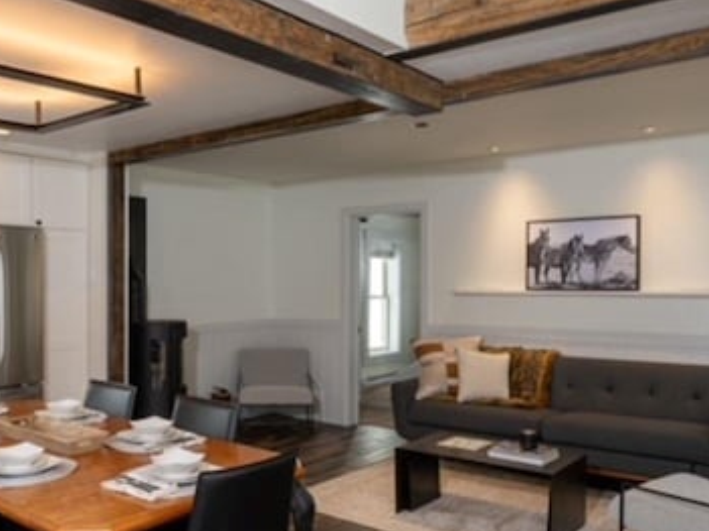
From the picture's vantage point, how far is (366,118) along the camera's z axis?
393cm

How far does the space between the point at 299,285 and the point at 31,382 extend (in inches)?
134

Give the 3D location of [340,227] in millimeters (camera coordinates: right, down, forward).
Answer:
(-165, -382, 7199)

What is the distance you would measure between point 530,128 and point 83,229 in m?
3.25

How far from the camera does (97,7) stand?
216 centimetres

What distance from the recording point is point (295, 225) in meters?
7.56

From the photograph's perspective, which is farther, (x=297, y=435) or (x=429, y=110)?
(x=297, y=435)

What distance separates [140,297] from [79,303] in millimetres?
819

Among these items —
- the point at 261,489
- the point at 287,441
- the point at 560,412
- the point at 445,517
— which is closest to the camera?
the point at 261,489

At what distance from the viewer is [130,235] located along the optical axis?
19.0ft

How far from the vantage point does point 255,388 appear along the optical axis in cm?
692

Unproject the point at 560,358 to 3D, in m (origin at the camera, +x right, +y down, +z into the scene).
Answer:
(1.58, 0.73, 5.74)

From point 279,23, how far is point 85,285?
123 inches

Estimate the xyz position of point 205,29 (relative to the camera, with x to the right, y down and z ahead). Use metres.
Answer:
(-0.52, -0.81, 2.42)

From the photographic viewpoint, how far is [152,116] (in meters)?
4.16

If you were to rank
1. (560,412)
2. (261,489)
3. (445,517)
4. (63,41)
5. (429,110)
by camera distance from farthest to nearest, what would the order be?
(560,412) → (445,517) → (429,110) → (63,41) → (261,489)

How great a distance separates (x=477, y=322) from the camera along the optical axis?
637cm

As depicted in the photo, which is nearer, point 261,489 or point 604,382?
point 261,489

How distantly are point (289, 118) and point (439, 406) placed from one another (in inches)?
100

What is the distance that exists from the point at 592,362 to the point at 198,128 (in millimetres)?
3384

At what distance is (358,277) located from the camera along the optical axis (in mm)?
7203

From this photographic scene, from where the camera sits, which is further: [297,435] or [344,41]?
[297,435]

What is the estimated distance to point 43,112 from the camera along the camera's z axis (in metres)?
3.87
